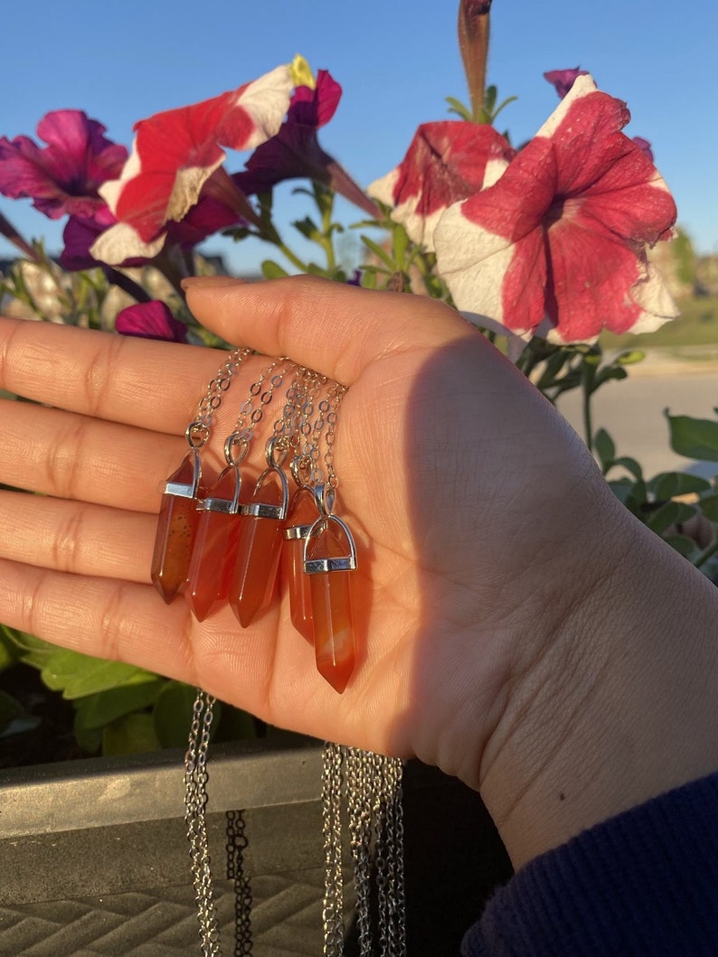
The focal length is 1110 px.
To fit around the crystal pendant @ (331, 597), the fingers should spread 0.8 centimeters.
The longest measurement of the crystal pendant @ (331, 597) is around 3.7 centimeters.
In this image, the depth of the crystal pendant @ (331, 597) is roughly 23.0 centimeters.
